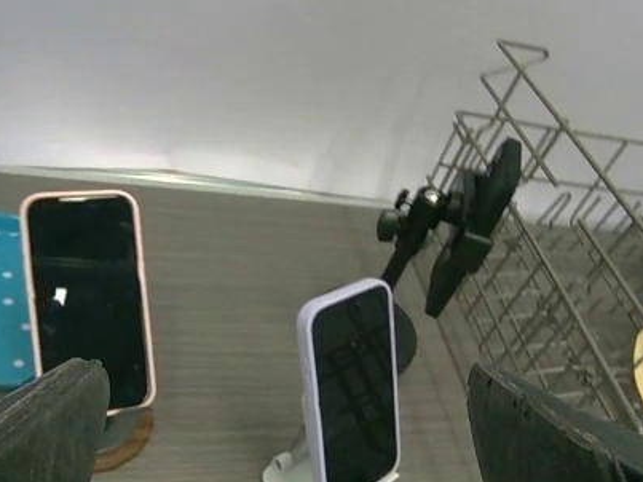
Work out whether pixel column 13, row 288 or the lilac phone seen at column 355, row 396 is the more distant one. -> My answer is pixel column 13, row 288.
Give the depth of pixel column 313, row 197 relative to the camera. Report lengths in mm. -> I'd estimate 794 millimeters.
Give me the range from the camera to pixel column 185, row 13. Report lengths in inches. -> Pixel column 185, row 13 sits about 25.2 inches away.
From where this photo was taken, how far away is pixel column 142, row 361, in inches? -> Close to 16.5 inches.
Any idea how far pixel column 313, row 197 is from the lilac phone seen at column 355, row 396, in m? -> About 0.422 meters apart.
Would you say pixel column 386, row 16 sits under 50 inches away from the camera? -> Yes.
